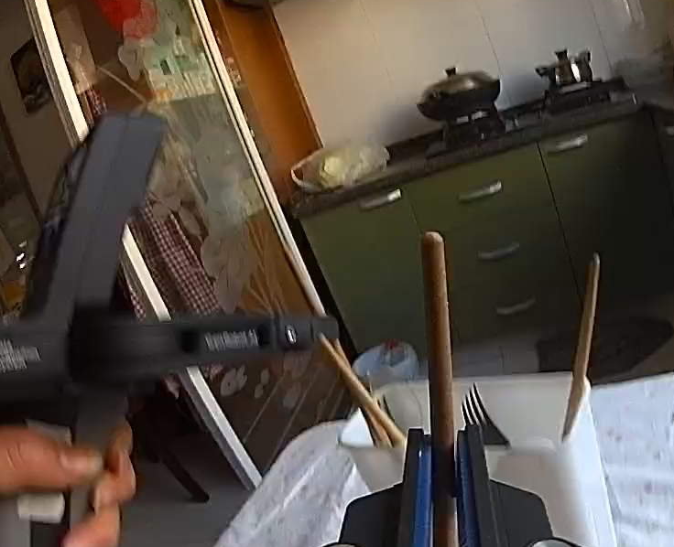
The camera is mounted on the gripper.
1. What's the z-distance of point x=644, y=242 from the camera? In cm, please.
~174.1 cm
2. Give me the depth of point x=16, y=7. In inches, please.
~101.8 in
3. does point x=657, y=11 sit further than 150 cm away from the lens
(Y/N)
Y
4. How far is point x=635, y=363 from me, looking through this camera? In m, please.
~1.629 m
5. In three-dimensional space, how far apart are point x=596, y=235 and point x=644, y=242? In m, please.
~0.178 m
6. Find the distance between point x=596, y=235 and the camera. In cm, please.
~177.7 cm
